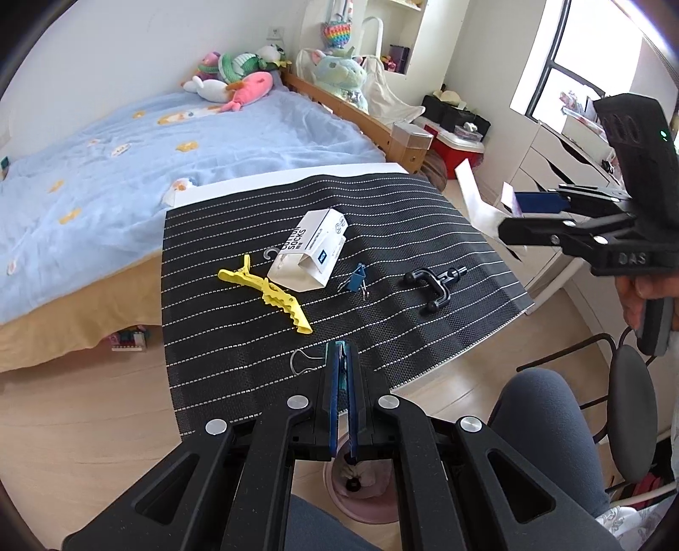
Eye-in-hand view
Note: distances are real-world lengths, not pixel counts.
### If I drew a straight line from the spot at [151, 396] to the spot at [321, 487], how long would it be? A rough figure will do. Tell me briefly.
Around 20 inches.

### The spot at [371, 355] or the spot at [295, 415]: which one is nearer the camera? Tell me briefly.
Should be the spot at [295, 415].

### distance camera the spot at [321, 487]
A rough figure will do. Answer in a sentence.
The depth is 20 inches.

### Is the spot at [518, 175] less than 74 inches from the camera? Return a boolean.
true

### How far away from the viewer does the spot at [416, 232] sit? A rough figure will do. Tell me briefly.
13 inches.

